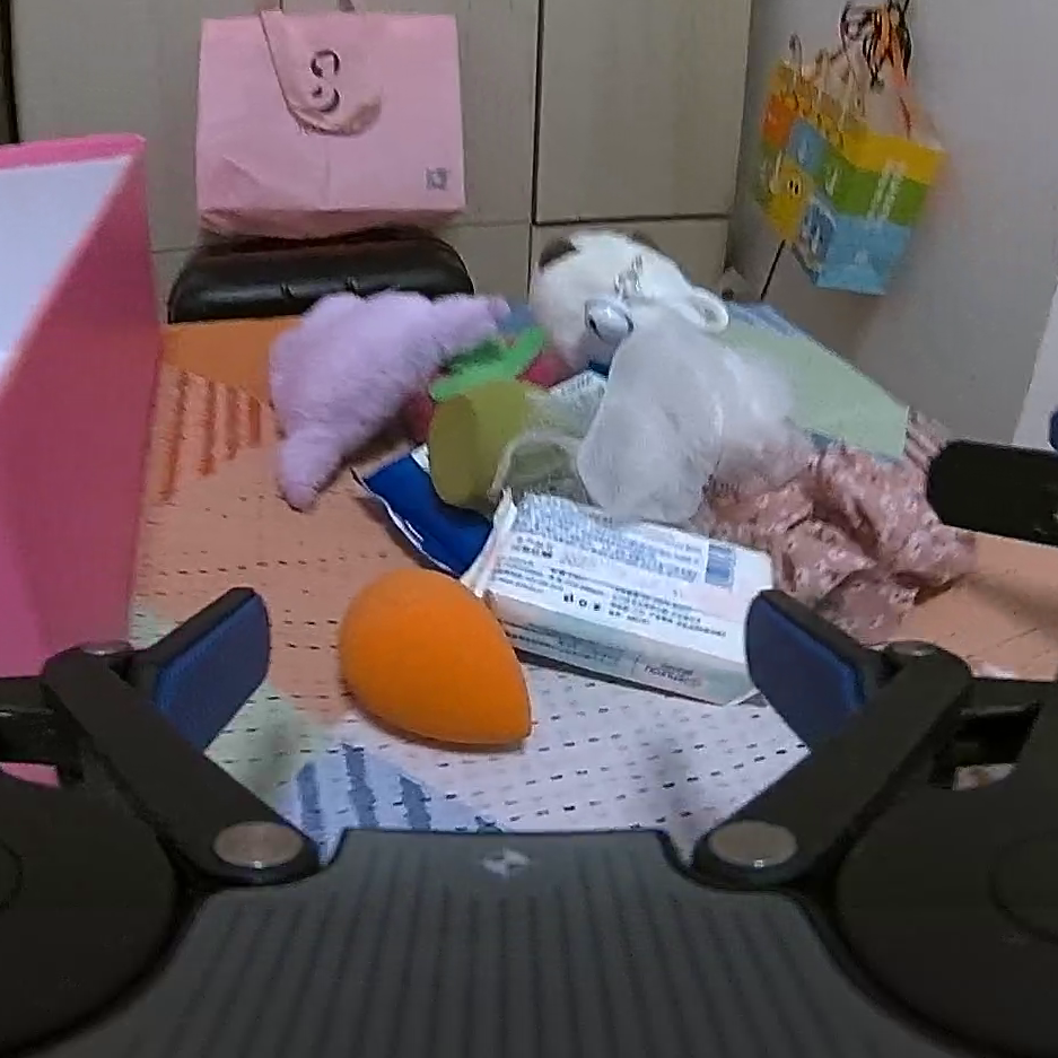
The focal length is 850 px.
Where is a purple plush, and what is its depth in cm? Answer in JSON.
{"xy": [367, 379], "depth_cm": 30.3}
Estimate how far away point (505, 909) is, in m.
0.05
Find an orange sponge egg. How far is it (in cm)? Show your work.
Position in the image: (437, 658)
Endpoints: (339, 659), (518, 659)
Apparent span = 518 − 339 = 179 px
Physical span ≈ 4.4 cm
Depth = focal length × physical span / apparent span = 850 × 4.4 / 179 = 20.9 cm
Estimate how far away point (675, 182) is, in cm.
123.8
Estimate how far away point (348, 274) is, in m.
0.93
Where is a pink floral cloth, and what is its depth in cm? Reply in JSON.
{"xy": [864, 526], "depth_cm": 23.8}
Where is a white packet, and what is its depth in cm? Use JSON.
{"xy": [627, 600], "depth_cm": 21.7}
